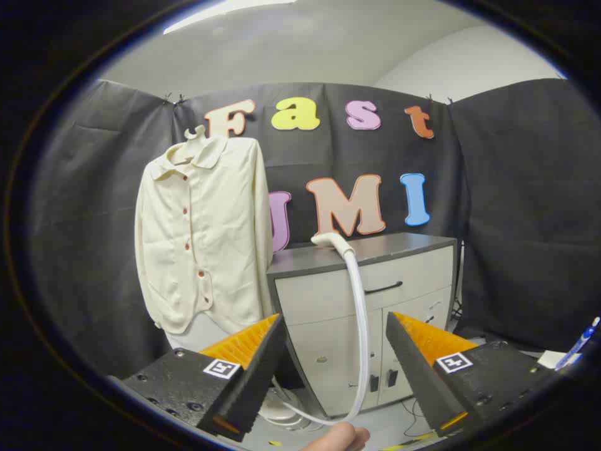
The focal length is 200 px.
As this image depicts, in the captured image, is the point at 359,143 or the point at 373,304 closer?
the point at 373,304

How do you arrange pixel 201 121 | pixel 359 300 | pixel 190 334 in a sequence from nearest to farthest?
pixel 359 300, pixel 190 334, pixel 201 121

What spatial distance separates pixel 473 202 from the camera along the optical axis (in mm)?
898

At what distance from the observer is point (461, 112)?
2.665ft

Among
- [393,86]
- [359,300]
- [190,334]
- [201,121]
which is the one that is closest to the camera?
[359,300]

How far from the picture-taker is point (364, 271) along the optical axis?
1.491 feet

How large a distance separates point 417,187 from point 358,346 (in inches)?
35.40

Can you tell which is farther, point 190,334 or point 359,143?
point 359,143

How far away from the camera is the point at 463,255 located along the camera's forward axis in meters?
1.027

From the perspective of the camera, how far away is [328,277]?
0.447 metres

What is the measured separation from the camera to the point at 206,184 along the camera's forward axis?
49.1cm

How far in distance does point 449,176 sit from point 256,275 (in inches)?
44.50

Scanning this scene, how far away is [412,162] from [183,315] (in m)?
1.223

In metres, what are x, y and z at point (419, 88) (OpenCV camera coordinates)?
(0.788, -1.197, 0.984)

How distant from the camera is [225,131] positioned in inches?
33.96

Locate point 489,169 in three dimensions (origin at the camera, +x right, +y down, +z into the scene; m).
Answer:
(1.036, -0.394, 0.749)

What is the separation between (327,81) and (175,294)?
177.6 cm

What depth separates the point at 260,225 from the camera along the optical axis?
0.514 m

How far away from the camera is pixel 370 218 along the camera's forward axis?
0.924m

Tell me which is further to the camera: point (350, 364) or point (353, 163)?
point (353, 163)

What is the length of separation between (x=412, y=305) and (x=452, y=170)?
0.946 meters

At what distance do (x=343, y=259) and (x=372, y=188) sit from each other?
0.575 meters

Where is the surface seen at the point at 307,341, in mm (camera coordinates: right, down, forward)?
(3, 341, 451)
